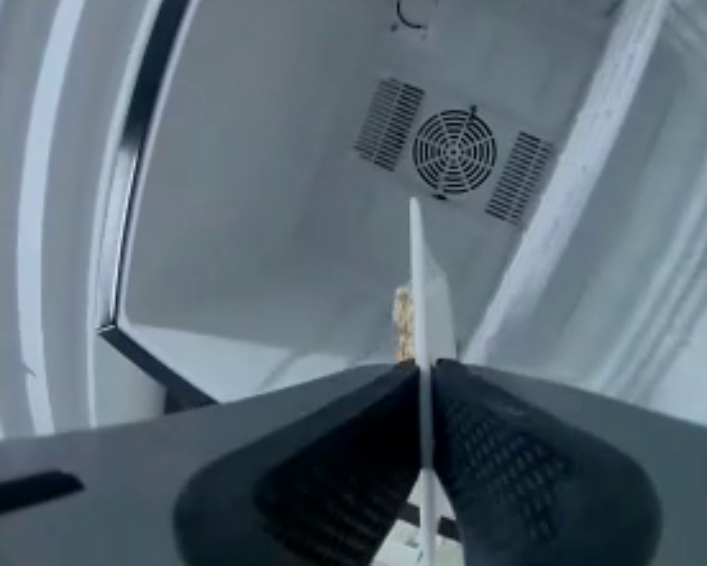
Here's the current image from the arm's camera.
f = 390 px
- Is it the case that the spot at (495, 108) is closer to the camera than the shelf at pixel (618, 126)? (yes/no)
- No
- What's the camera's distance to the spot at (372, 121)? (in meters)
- I'd estimate 0.359 meters.
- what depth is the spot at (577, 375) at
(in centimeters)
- Roughly 37.9 centimeters.
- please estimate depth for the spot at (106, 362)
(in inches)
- I'd estimate 51.3 inches.
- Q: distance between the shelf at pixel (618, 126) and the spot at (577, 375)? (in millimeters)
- That's roughly 309 millimeters.
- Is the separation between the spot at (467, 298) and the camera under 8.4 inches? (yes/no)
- No
